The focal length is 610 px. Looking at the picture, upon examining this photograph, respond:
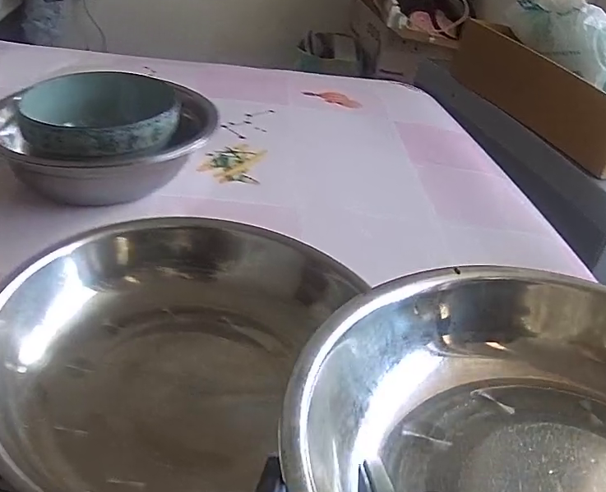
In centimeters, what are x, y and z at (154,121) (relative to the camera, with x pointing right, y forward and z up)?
(-9.6, 38.6, 8.2)

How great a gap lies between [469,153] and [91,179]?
37.0cm

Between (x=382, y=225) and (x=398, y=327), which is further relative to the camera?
(x=382, y=225)

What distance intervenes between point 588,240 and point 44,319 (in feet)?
2.534

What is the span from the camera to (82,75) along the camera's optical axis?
44.1 cm

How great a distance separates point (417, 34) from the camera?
1569 millimetres

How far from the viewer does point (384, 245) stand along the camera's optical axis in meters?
0.413

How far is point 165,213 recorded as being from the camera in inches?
15.84

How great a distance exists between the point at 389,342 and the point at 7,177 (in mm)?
341

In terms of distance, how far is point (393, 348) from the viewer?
0.634 ft

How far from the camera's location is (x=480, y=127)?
3.405 feet

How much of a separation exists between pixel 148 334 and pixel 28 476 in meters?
0.116

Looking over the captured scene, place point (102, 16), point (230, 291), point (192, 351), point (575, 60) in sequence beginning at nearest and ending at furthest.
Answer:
1. point (192, 351)
2. point (230, 291)
3. point (575, 60)
4. point (102, 16)

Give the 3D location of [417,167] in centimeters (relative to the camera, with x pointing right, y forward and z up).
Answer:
(9.9, 52.9, 6.9)

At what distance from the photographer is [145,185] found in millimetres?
397

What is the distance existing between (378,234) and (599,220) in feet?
1.750

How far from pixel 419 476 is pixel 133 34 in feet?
6.452

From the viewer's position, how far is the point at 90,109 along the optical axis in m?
0.441

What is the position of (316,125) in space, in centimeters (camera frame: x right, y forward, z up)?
(1.2, 56.9, 11.4)

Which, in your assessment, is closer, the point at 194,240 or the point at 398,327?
the point at 398,327

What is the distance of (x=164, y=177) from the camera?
16.00 inches

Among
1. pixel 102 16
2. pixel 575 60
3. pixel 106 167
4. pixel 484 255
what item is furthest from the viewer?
pixel 102 16

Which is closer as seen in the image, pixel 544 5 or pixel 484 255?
pixel 484 255
